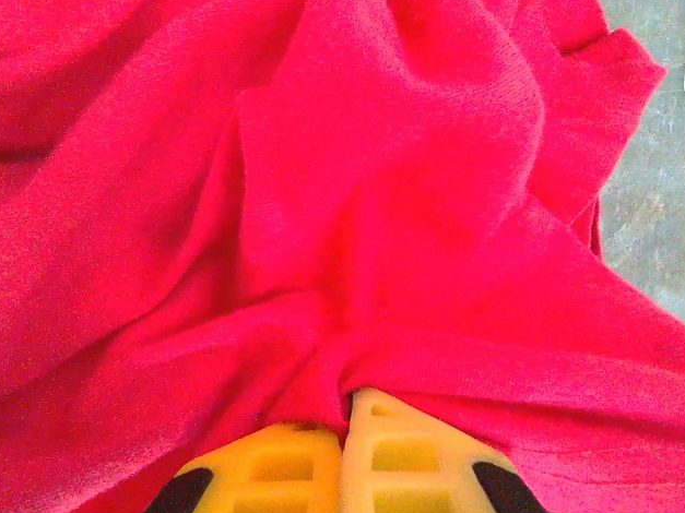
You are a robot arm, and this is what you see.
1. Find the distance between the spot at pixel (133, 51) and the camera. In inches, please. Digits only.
3.5
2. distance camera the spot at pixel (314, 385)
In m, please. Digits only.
0.087
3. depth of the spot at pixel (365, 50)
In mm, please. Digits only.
88
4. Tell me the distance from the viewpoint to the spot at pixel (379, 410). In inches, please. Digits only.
3.3
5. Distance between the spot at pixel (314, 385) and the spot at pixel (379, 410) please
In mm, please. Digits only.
14
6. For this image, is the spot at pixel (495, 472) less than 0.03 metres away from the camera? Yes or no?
no
